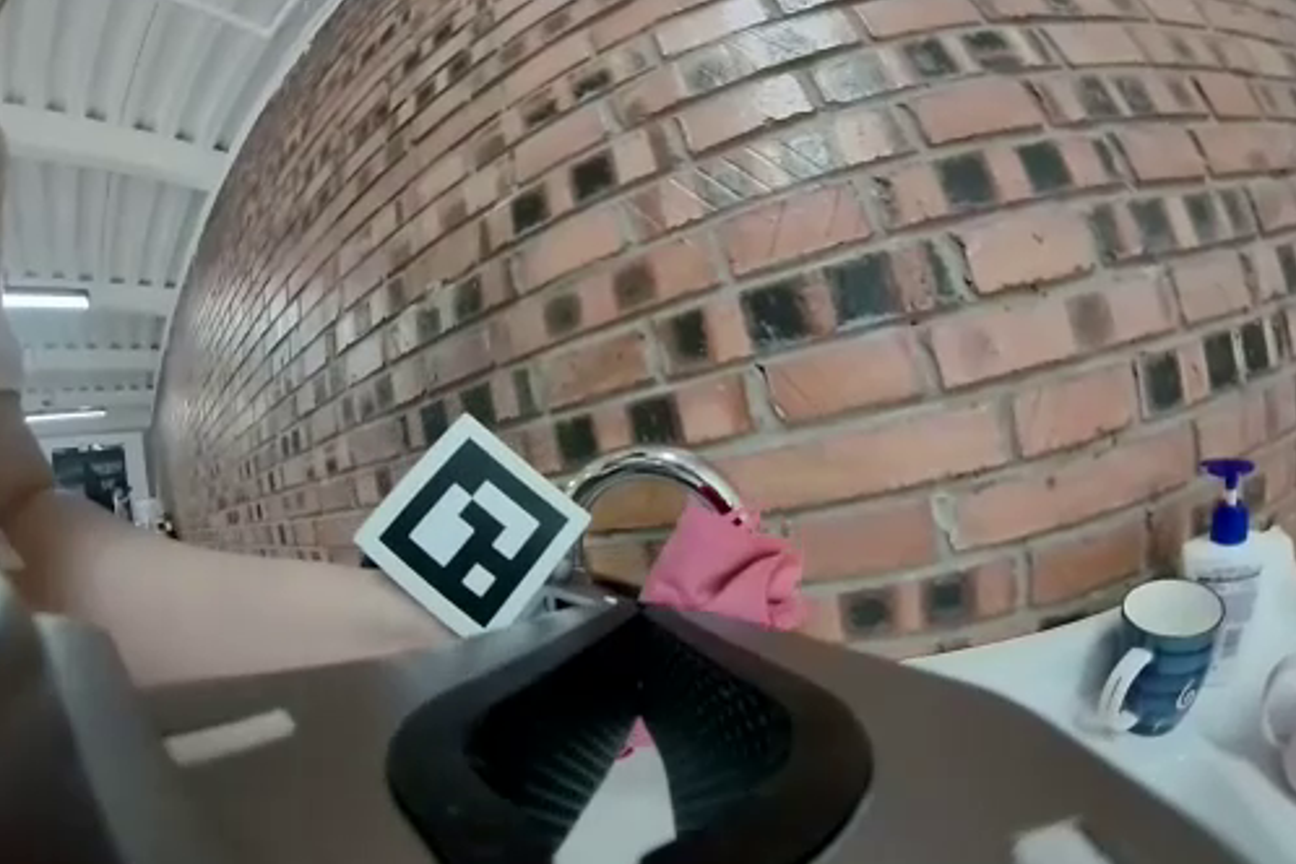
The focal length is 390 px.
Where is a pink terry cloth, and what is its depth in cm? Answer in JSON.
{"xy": [719, 566], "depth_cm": 19.4}
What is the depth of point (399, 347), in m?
0.459
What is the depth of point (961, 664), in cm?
22.6
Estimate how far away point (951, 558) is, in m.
0.238
